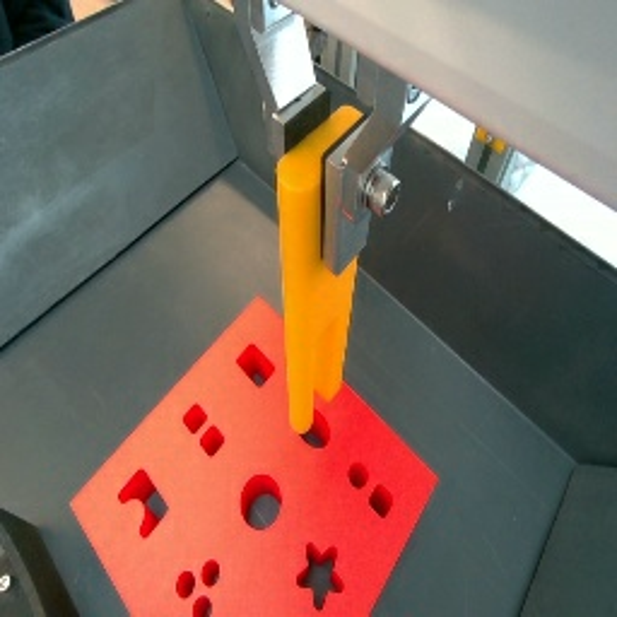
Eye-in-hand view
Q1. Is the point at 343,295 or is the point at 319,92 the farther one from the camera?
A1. point at 343,295

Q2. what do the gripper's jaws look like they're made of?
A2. they look like they're mostly made of silvery metal.

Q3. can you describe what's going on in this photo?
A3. a gripper is holding a yellow-orange peg with a forked lower end over a red board full of differently shaped holes. the board sits in a dark grey bin with sloped sides, and it looks like the peg may be about to go into one of the holes.

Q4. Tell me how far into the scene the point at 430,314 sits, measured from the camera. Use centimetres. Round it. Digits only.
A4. 46

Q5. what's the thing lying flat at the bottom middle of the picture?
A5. a red board with shaped holes

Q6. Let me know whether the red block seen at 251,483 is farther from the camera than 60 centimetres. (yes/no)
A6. no

